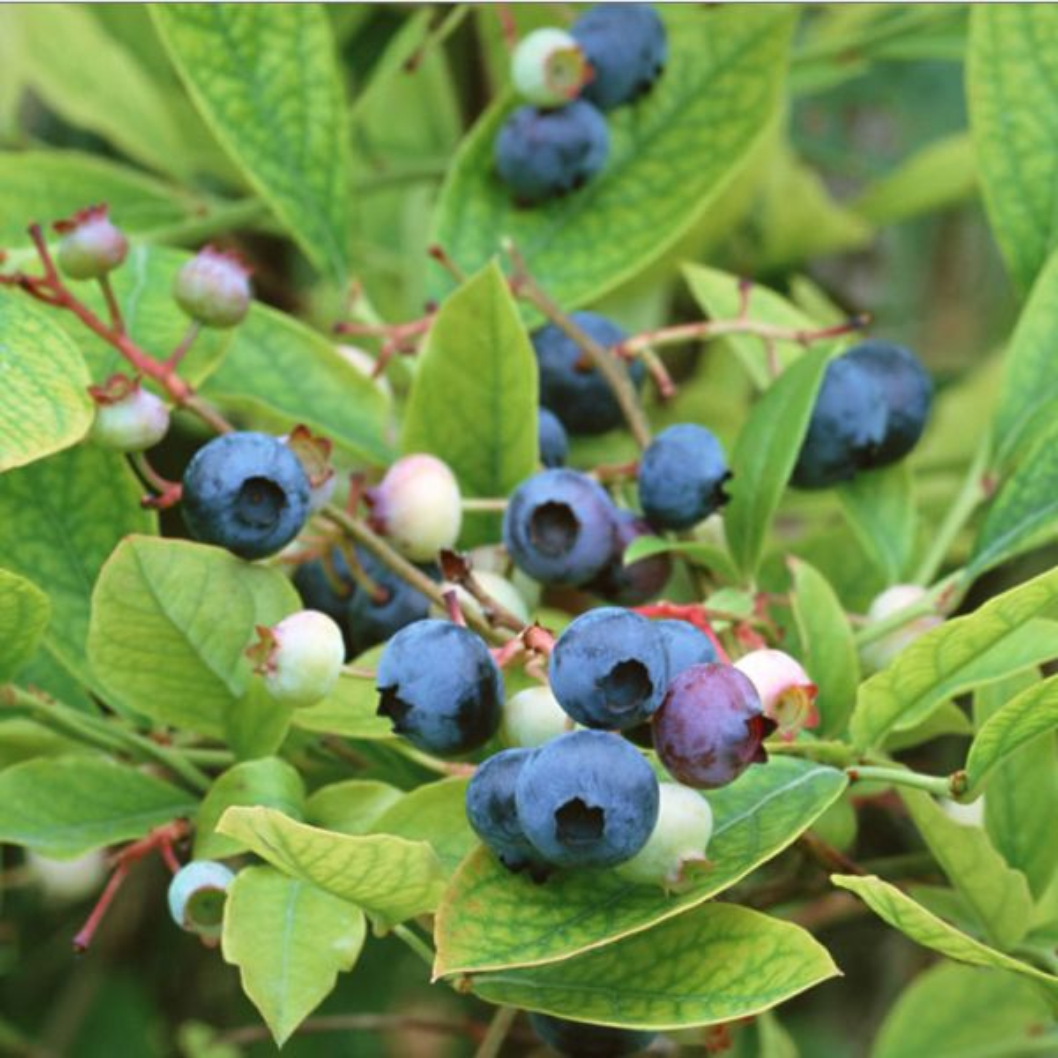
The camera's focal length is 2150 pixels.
the unripe green blueberry at (672, 840) depth value - 221 mm.
farther from camera (the ripe blue blueberry at (588, 799) vs the pinkish unripe berry at (417, 506)) - The pinkish unripe berry.
range to the green leaf at (614, 901) - 227 mm.
the small round berry at (439, 688) range from camera - 228 mm.
closer one (the point at (692, 491), the point at (462, 688)) - The point at (462, 688).
measured depth of the point at (508, 813) - 222 mm.
depth of the point at (566, 387) - 306 mm.
